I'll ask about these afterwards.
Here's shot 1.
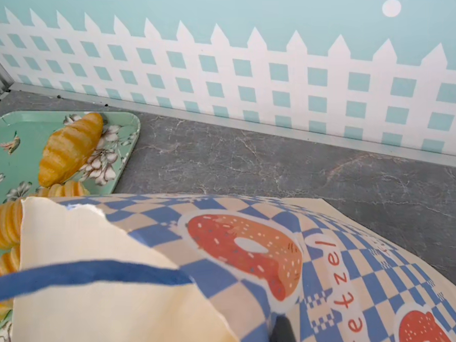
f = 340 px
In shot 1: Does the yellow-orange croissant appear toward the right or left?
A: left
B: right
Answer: A
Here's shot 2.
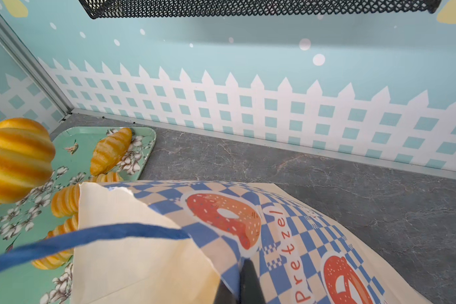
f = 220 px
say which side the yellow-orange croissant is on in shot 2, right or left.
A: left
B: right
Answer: A
